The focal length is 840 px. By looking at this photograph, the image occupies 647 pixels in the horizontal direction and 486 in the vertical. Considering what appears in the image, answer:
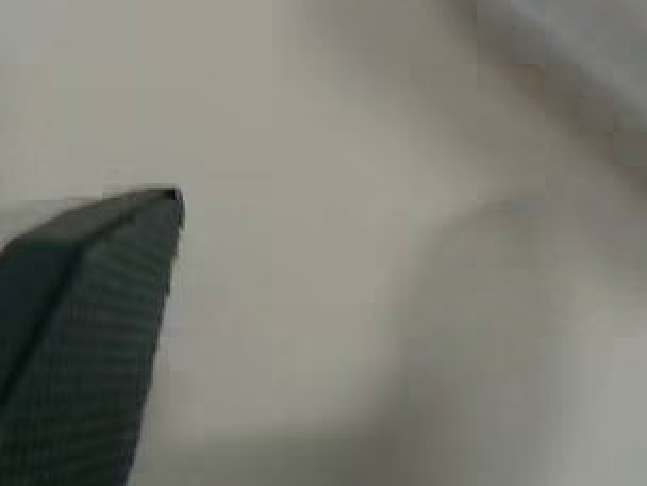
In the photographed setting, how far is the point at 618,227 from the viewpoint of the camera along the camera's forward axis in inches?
5.44

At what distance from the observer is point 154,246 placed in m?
0.093

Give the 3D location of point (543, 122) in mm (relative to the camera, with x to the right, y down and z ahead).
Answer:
(38, -21, 141)

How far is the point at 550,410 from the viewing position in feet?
0.414

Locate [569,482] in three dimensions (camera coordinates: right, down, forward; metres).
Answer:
(0.036, 0.035, 0.122)

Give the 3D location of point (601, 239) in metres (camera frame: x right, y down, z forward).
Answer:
(0.046, 0.000, 0.137)

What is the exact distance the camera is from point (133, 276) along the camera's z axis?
87 mm

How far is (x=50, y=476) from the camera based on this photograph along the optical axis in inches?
2.75

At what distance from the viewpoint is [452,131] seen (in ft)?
0.451

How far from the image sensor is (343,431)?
0.115 meters

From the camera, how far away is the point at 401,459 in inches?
4.60

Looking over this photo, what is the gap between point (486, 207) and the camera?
13.5 centimetres
